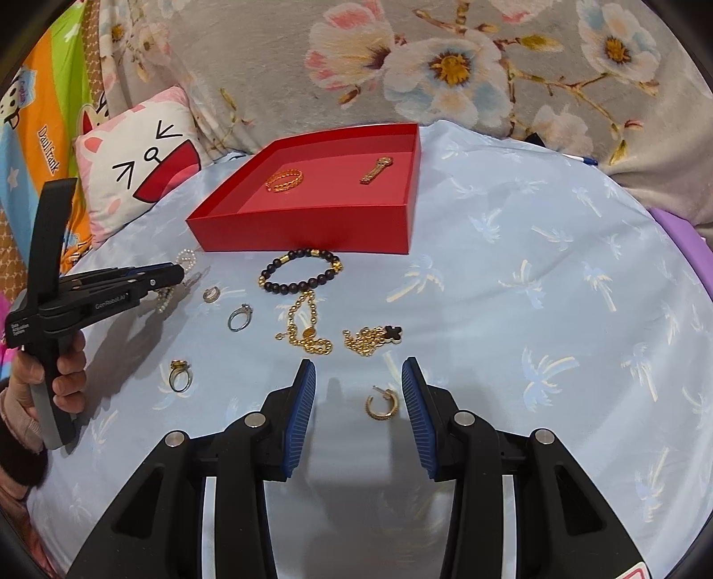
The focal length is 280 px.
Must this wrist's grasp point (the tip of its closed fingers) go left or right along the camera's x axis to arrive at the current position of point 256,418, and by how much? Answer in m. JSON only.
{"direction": "left", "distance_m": 0.032}

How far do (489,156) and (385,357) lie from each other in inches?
13.05

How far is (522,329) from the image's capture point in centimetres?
16.4

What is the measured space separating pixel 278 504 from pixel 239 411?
2.51 inches

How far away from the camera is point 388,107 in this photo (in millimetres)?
422

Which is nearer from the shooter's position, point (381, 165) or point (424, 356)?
point (424, 356)

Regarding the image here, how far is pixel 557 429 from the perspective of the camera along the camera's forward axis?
113 mm

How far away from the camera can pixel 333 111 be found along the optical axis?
1.497 ft

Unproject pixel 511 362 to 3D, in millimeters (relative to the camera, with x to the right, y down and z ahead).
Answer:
(96, 39, 150)

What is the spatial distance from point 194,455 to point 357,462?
87 mm

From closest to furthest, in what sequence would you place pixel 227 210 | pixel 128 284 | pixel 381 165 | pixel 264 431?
pixel 264 431 < pixel 128 284 < pixel 227 210 < pixel 381 165

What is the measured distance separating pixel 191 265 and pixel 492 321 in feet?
0.894

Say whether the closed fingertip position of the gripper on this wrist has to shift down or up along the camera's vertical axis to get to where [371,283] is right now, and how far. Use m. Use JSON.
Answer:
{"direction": "up", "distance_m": 0.049}

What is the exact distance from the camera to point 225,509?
0.137ft

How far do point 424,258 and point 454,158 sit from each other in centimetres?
20.7

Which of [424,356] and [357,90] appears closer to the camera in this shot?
[424,356]

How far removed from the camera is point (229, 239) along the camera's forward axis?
265mm

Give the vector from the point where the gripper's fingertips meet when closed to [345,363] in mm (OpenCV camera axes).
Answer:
(-9, 3, 39)

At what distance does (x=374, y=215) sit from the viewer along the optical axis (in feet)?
0.684

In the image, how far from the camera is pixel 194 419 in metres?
0.147

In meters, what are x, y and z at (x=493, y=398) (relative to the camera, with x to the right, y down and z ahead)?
(0.077, 0.056, 0.136)

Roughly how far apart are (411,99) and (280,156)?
257mm

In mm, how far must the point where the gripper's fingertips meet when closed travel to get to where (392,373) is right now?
36

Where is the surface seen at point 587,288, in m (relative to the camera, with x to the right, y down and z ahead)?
(0.197, -0.009, 0.177)

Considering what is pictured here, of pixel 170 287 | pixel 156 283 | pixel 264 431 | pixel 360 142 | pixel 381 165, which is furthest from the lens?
pixel 360 142

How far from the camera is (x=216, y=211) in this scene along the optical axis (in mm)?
304

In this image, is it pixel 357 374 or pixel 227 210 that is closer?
pixel 357 374
